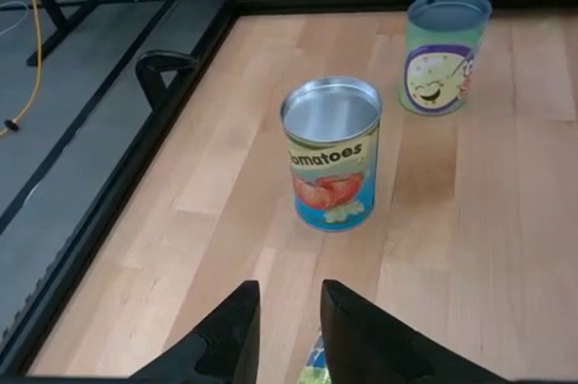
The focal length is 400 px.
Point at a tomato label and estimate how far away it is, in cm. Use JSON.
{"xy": [333, 153], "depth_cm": 25.9}
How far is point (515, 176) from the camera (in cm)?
32.8
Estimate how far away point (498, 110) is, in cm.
37.4
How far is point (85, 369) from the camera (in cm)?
30.1
